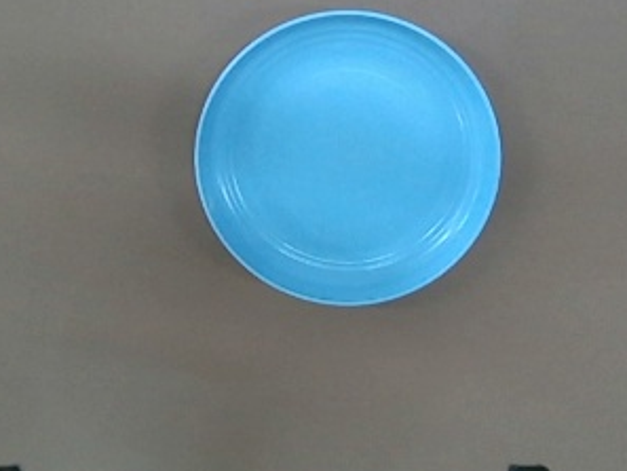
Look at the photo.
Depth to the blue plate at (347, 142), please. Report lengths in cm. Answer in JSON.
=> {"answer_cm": 54.4}
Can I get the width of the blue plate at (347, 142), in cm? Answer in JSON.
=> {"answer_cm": 19.6}
